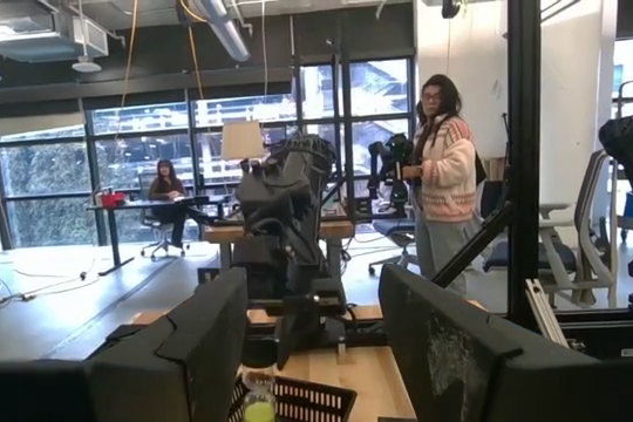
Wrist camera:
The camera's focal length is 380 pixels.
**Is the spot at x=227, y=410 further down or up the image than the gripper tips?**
The spot at x=227, y=410 is further down in the image.

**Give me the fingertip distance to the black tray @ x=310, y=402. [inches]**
Straight-line range from the fingertips to the black tray @ x=310, y=402: 16.2in.

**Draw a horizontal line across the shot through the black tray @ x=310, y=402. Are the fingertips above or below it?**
The fingertips appear above the black tray @ x=310, y=402 in the shot.

